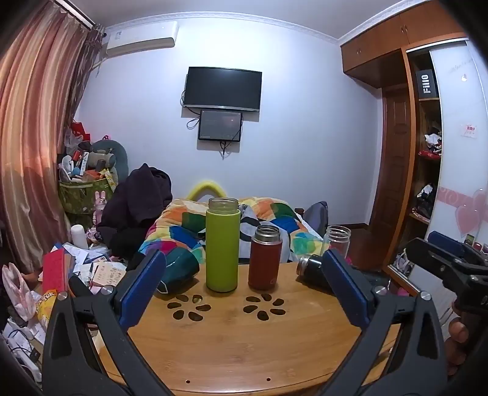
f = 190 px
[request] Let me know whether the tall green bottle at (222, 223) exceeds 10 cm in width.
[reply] no
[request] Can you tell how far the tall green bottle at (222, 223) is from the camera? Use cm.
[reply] about 30.6 cm
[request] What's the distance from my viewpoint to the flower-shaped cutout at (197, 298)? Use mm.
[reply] about 303 mm
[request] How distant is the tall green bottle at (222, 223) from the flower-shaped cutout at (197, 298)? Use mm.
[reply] about 154 mm
